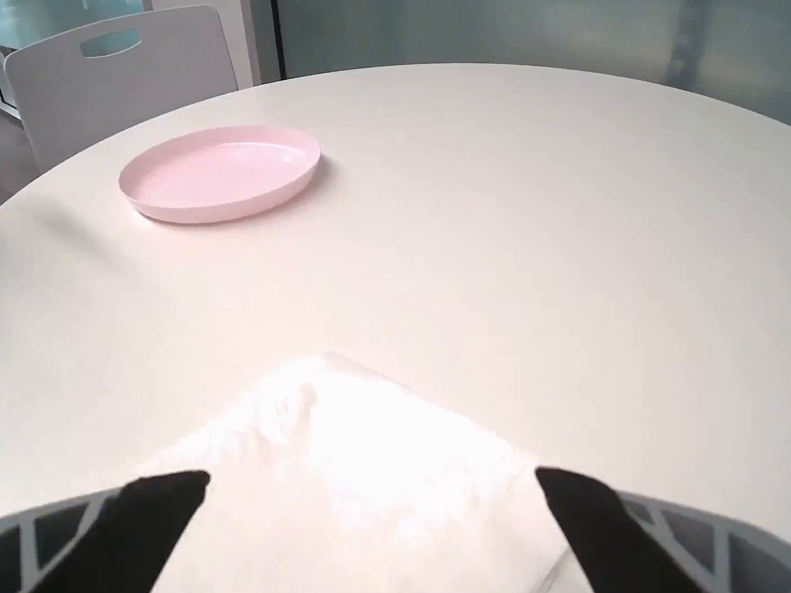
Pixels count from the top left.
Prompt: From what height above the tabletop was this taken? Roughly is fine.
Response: The camera is at 22 cm.

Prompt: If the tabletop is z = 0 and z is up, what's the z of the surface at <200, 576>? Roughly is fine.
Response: Its height is 0 cm.

